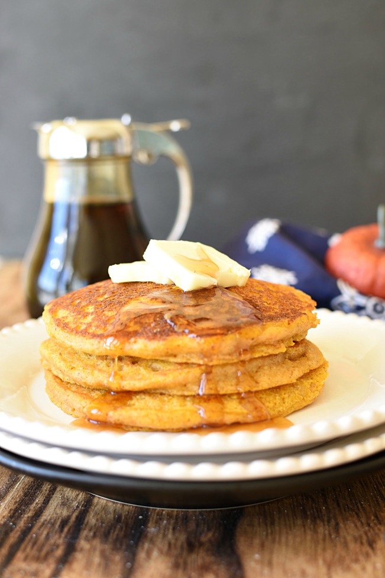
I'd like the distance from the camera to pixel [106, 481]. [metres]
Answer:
~0.291 metres
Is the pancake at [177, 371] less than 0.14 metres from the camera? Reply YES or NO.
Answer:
NO
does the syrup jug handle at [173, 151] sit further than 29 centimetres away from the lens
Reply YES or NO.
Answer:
YES
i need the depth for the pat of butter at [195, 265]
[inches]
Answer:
~14.0 inches
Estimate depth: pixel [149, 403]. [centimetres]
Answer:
~32.1 centimetres
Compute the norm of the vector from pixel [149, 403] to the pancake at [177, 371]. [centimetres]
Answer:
~1.5 centimetres
